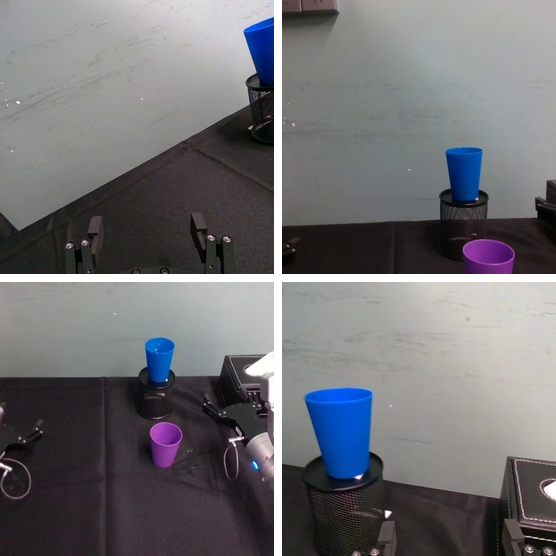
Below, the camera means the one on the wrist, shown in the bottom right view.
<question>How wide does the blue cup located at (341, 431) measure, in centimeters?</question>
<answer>5.2cm</answer>
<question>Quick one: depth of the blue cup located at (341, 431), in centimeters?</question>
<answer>24.0cm</answer>
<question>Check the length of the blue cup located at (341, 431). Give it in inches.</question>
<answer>3.7in</answer>
